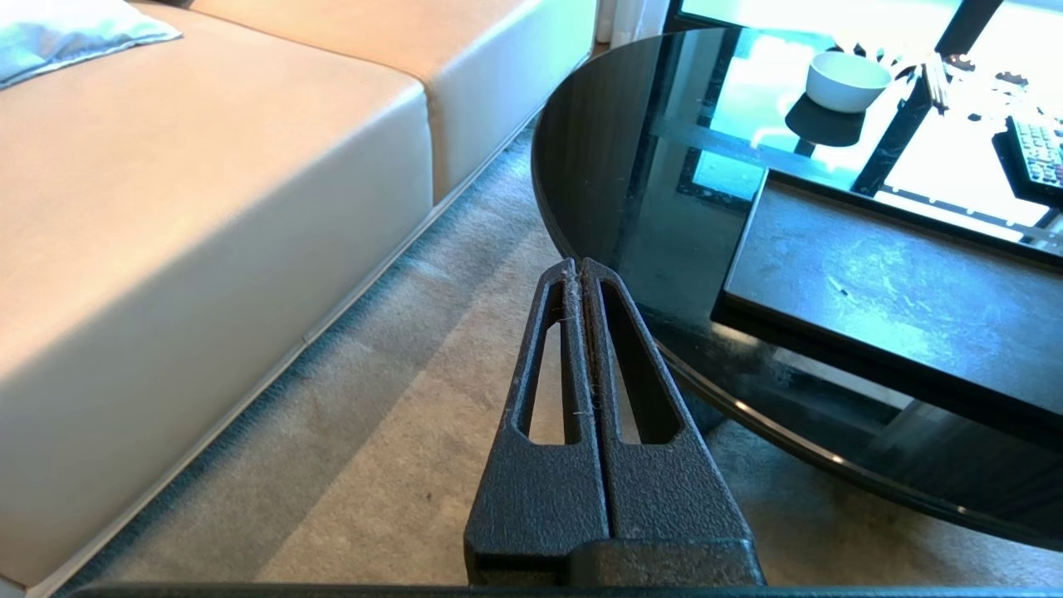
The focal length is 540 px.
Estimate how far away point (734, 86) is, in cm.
83.9
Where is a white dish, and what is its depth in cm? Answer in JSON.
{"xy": [850, 77], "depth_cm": 82.2}
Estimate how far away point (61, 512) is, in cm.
55.6
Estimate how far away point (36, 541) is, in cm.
55.0
